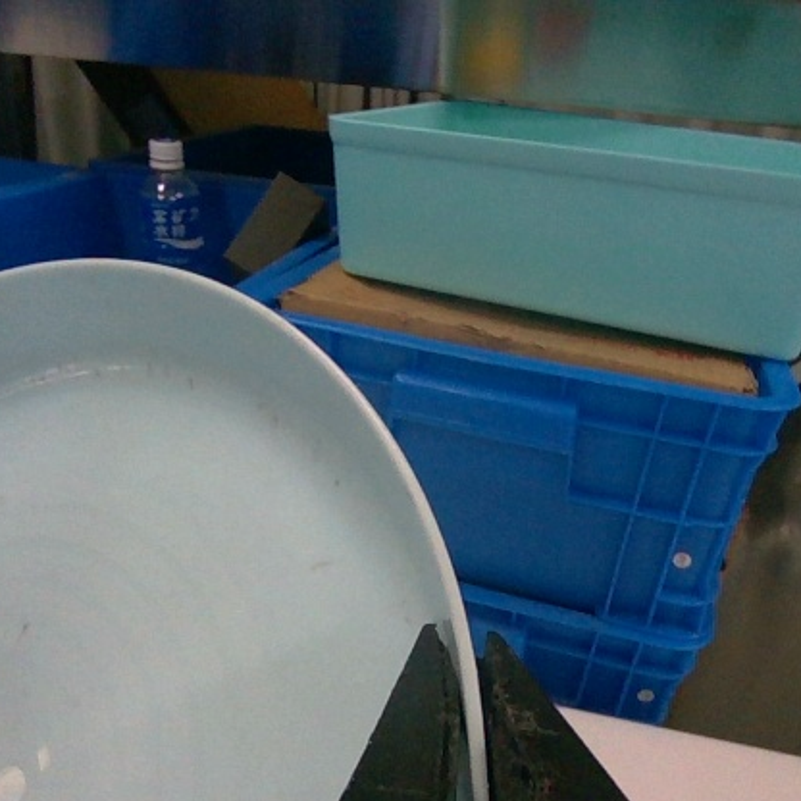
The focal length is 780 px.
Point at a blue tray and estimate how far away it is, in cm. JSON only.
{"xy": [530, 472], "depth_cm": 45.2}
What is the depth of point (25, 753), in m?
0.125
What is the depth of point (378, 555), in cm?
11.1
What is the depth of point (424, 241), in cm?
50.0
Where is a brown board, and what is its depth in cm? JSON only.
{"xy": [511, 334], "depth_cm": 47.6}
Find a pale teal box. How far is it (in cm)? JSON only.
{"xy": [597, 214], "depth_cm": 44.9}
